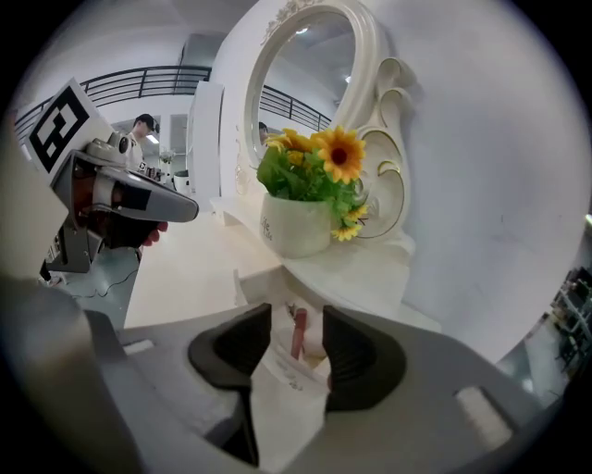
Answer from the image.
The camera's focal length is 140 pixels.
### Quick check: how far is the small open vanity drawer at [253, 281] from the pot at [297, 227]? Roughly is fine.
Roughly 4 in.

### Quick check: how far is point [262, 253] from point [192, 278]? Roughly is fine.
Roughly 7 in.

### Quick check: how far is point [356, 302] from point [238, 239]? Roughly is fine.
Roughly 15 in.

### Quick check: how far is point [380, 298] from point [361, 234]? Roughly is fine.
Roughly 5 in.

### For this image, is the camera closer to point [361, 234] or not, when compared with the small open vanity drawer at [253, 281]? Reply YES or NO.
NO

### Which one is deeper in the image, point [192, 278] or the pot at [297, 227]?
point [192, 278]

